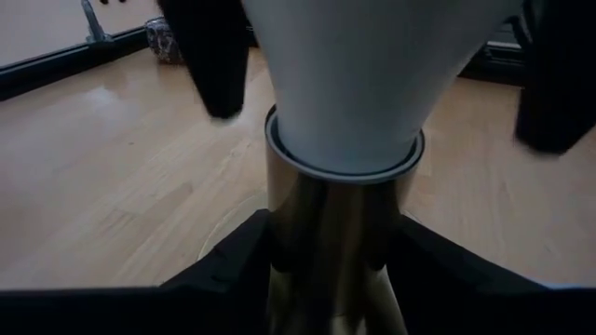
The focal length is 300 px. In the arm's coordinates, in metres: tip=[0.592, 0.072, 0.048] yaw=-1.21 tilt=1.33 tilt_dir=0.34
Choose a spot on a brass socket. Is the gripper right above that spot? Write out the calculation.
Brass socket: pixel (335, 242)
Where the gripper would land: (322, 260)
Gap right in the image: about -0.002 m
Gap up in the image: about -0.028 m, after correcting for the viewing angle (in raw pixels, the point is above the landing spot)
Image right, in the arm's axes = (cos(yaw), sin(yaw)) = (cos(-1.21), sin(-1.21)) = (0.353, -0.936)
Image up, in the arm's axes = (-sin(yaw), cos(yaw)) = (0.936, 0.353)
Move = gap right * image right + gap up * image up = -0.002 * (0.353, -0.936) + (-0.028) * (0.936, 0.353) = (-0.027, -0.008) m
Target = tip + move = (0.592, 0.072) + (-0.027, -0.008) = (0.565, 0.064) m
Distance to move = sqrt((-0.027)^2 + (-0.008)^2) = 0.028 m
Lined up (within 0.02 m)? 0.028 >= 0.02, so no
